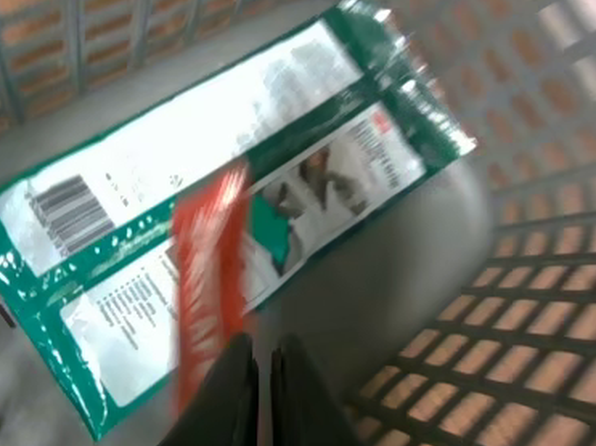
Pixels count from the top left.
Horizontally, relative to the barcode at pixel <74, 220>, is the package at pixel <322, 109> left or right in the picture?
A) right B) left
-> A) right
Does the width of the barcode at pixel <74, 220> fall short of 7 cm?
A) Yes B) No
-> A) Yes
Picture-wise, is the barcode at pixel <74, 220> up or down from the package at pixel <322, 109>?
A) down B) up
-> A) down
